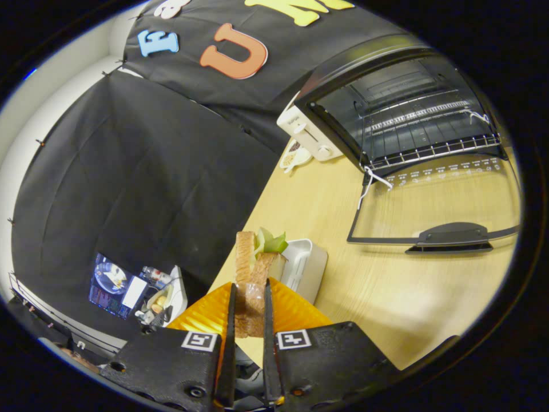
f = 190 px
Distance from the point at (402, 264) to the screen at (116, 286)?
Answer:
99.5 centimeters
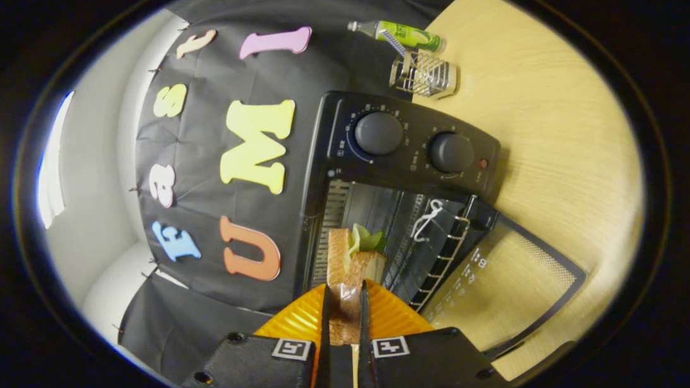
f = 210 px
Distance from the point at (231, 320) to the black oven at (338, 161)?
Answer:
109.2 centimeters
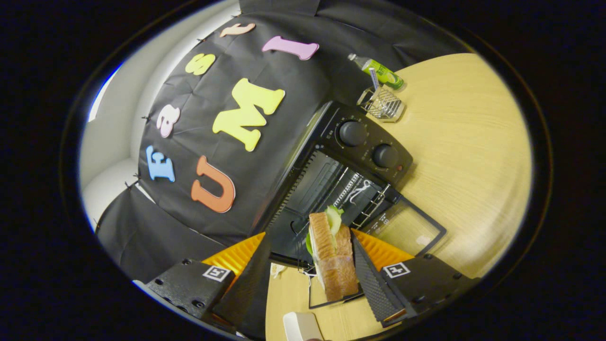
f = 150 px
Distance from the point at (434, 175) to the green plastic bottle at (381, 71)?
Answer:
33.9 centimeters
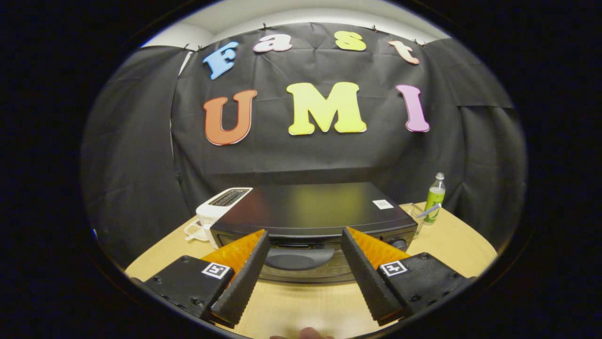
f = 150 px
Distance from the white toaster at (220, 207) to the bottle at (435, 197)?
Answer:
59.4 centimeters
